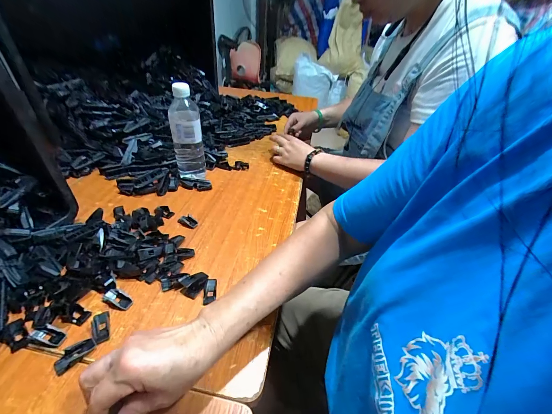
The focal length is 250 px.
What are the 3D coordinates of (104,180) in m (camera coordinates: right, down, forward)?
(-0.402, -0.062, 0.596)

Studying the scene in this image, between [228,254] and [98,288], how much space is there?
196 millimetres

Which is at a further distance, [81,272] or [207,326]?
[81,272]

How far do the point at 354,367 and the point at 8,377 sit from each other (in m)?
0.39

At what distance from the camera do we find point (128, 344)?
0.796 ft

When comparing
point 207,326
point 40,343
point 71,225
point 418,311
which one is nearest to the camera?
point 418,311

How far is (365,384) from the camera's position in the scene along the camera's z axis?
255 mm

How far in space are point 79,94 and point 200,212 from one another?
54.0 centimetres

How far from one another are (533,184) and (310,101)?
1.31 metres

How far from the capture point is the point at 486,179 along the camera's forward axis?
18.8cm

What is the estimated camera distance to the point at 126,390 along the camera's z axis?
22.6 cm

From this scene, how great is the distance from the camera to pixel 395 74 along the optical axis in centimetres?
59.1

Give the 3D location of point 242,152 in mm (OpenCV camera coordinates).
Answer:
(-99, -161, 756)

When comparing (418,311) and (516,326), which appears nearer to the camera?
(516,326)

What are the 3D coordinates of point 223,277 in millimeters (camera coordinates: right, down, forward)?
(-84, 113, 409)

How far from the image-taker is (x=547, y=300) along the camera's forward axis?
0.486ft

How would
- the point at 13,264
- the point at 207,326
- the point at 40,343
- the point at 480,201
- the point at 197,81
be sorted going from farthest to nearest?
the point at 197,81 > the point at 13,264 > the point at 40,343 > the point at 207,326 > the point at 480,201

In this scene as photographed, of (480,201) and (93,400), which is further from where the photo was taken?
(93,400)

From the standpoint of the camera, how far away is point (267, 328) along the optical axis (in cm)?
34.8

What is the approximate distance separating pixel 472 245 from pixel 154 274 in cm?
41.0

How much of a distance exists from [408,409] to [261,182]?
1.682 feet

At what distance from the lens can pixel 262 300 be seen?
29.8cm

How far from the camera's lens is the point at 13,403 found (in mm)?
272
